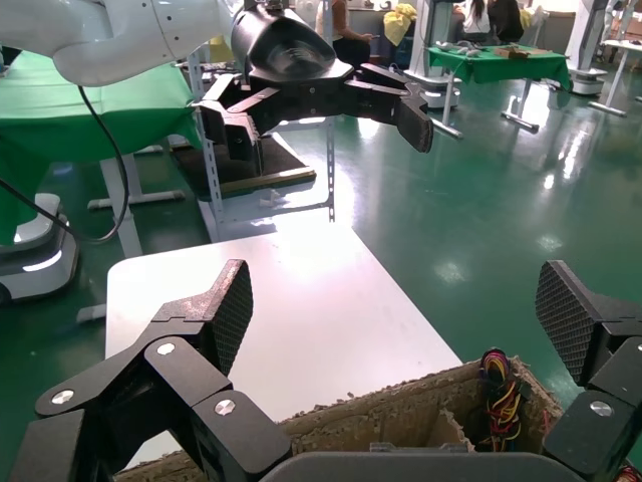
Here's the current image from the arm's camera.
| point (580,80)-the white table at (268,300) closer to camera | white table at (268,300) |
| point (580,148) distance from lens (m) | 3.4 |
| depth of point (598,74) (m) | 4.4 |
| point (318,297) depth from viewpoint (m) | 0.9 |
| extra camera distance point (495,230) compared to point (456,414) (m) | 2.0 |
| camera depth of point (351,153) (m) | 3.4 |
